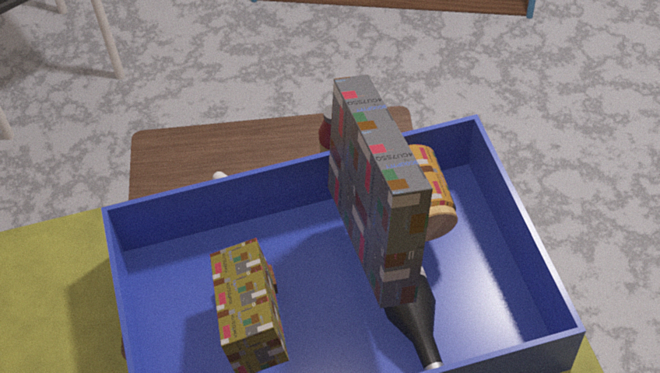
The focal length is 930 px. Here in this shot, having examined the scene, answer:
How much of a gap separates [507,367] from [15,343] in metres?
0.728

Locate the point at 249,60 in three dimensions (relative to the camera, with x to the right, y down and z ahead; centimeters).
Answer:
(-25.2, -39.6, 291.5)

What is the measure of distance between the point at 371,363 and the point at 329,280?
154 mm

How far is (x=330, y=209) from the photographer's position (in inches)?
59.82

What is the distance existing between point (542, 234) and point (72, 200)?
51.21 inches

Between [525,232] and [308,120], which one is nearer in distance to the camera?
[525,232]

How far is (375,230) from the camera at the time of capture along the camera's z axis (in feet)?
4.025

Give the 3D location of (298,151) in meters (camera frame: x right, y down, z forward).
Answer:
(-0.054, -0.059, 1.594)

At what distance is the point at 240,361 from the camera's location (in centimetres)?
122.7

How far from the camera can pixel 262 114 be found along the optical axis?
2.780 metres

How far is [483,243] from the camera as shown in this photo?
146.8cm

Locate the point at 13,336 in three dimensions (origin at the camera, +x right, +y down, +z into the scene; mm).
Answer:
(-479, 227, 1409)

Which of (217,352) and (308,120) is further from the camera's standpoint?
(308,120)

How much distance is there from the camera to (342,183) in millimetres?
1360

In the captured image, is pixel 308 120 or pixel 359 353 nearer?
pixel 359 353

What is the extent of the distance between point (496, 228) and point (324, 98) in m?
1.393

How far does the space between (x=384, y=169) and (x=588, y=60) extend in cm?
187.2

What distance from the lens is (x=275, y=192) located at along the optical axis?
147.5cm

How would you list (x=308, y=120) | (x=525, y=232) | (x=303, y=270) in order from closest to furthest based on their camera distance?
(x=525, y=232) < (x=303, y=270) < (x=308, y=120)

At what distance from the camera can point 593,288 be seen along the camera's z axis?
7.826 ft

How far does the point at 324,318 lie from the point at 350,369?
9.1 centimetres

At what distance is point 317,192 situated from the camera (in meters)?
1.506

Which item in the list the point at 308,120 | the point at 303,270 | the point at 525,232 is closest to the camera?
the point at 525,232
